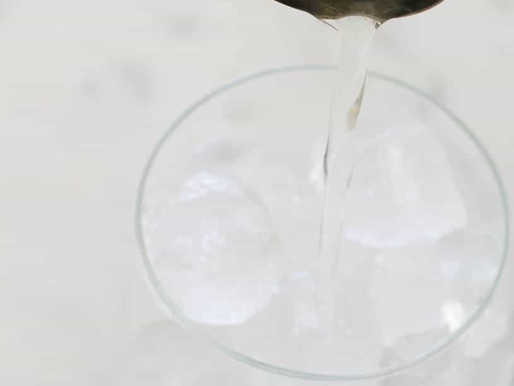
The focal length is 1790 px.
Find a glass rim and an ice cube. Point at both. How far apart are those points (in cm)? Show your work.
Glass rim: at (291, 370), depth: about 36.0 cm
Ice cube: at (214, 249), depth: about 40.4 cm
Gap in the image plane: about 2.8 cm
Depth gap = 40.4 - 36.0 = 4.4 cm
Distance = sqrt(gap in the image plane^2 + depth gap^2) = sqrt(2.8^2 + 4.4^2) = 5.2 cm
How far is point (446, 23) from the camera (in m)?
0.498
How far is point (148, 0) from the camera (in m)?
0.491
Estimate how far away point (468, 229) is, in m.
0.414
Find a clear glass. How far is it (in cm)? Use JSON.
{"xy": [304, 354], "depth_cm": 38.8}
